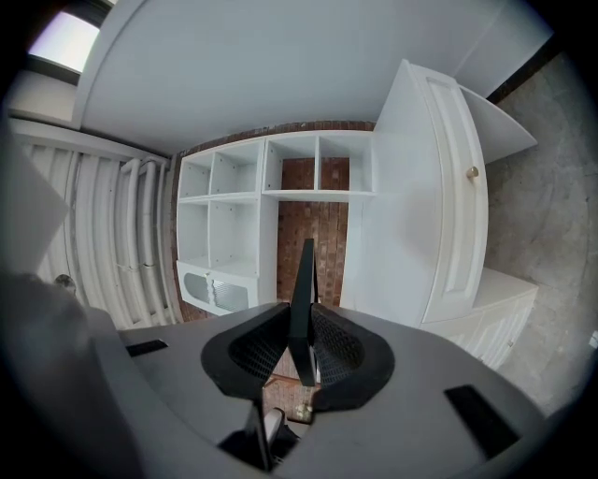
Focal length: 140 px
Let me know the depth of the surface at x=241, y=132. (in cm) The surface at x=241, y=132 sits about 97.3 centimetres away.
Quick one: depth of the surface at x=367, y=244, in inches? 24.9 inches.
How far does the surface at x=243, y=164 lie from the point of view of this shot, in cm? The surface at x=243, y=164 sits about 87.7 centimetres away.
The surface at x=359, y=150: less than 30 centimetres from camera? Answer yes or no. No
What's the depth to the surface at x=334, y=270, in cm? Estimated at 91.1 centimetres.
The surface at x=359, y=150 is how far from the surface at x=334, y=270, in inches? Roughly 29.1 inches.
